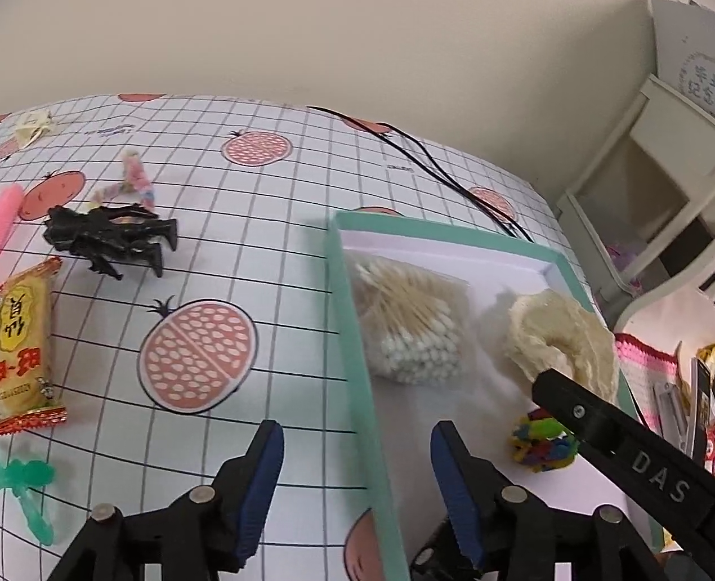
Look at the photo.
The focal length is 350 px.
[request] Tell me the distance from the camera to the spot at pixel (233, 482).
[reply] 7.3 cm
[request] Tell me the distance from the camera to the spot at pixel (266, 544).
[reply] 12.0 cm
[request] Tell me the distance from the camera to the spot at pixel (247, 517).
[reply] 6.5 cm
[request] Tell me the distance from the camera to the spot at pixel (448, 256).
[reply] 26.9 cm
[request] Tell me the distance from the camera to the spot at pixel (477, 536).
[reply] 6.0 cm
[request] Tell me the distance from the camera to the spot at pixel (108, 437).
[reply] 12.5 cm
